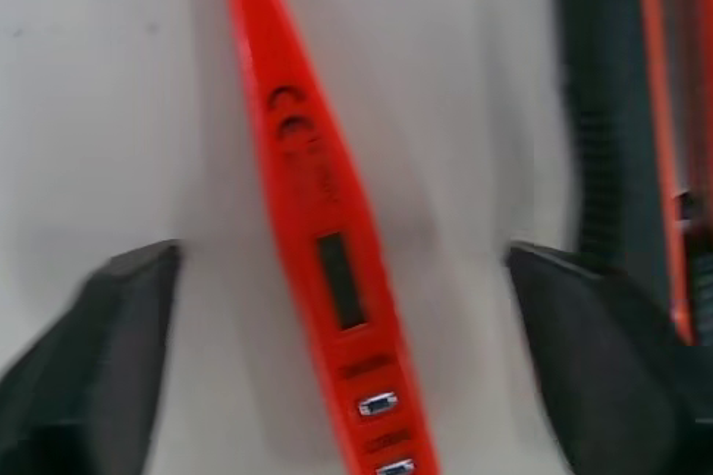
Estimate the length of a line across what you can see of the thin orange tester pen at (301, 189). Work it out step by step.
Real span ≈ 1.5 cm
Endpoints: (265, 200), (356, 175)
Span in pixels = √((356 − 265)² + (200 − 175)²) = 94 px
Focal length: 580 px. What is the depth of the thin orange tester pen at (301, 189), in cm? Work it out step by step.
Depth = focal length × real span ÷ span in pixels = 580 × 1.5 ÷ 94 = 9.3 cm
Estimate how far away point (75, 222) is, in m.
0.094
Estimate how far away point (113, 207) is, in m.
0.094
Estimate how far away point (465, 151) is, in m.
0.100
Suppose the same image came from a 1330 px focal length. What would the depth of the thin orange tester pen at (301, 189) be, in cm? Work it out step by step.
Depth = focal length × real span ÷ span in pixels = 1330 × 1.5 ÷ 94 = 21.2 cm
